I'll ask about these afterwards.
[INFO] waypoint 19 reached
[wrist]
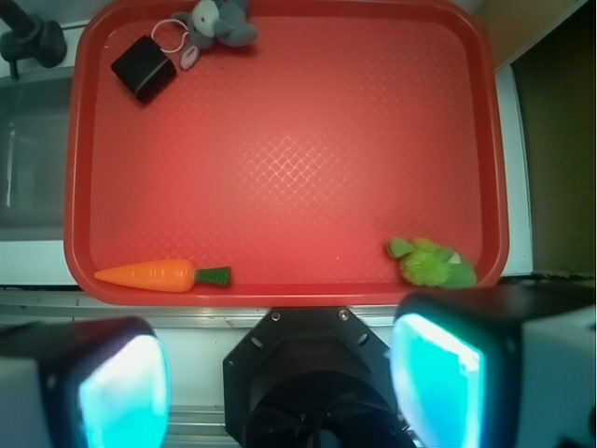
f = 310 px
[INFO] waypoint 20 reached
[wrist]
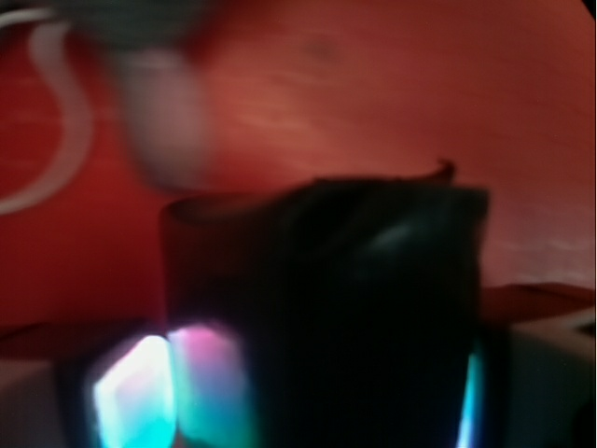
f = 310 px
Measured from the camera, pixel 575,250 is 8.5 centimeters away.
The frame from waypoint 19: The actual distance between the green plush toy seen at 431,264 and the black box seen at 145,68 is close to 30.5 centimeters.
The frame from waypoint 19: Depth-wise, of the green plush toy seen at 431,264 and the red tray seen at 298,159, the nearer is the green plush toy.
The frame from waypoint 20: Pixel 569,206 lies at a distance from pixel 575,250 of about 1.4 centimeters.
